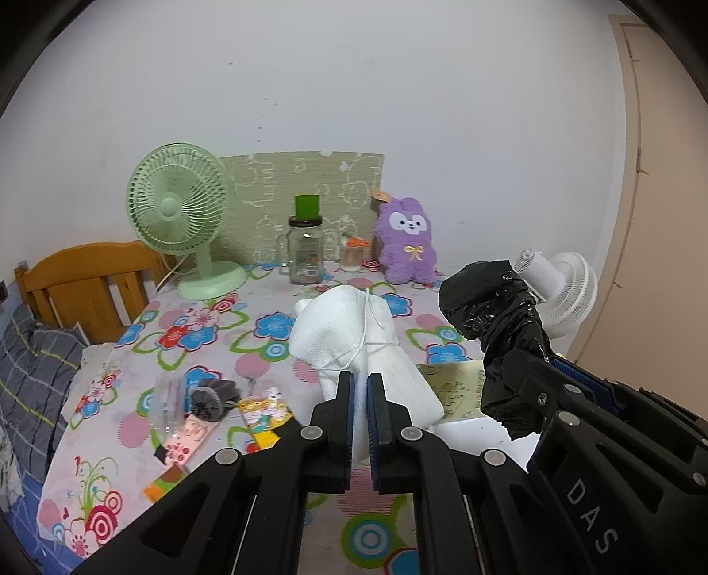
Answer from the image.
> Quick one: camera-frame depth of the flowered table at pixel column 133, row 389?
287 mm.
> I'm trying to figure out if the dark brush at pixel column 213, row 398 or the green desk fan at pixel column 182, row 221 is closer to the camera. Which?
The dark brush.
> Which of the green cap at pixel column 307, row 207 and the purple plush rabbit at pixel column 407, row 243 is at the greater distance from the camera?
The purple plush rabbit.
